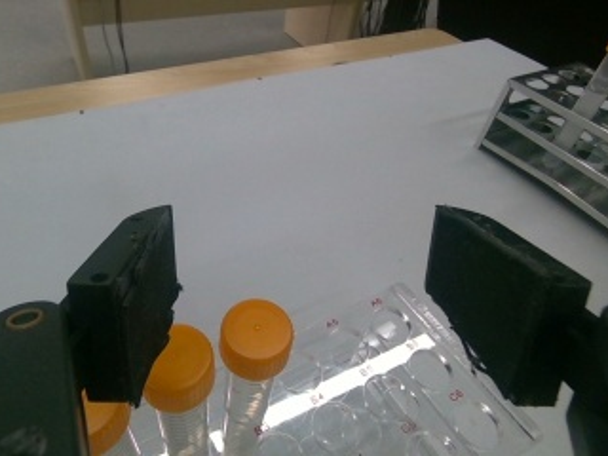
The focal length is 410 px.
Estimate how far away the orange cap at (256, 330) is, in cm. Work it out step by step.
True size ≈ 2.2 cm
Edges: (245, 378), (264, 301)
Size in the image = √((264 − 245)² + (378 − 301)²) = 79 px
Depth = focal length × true size / size in the image = 410 × 2.2 / 79 = 11.4 cm
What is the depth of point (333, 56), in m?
0.584
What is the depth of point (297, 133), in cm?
40.7
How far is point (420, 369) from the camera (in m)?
0.167
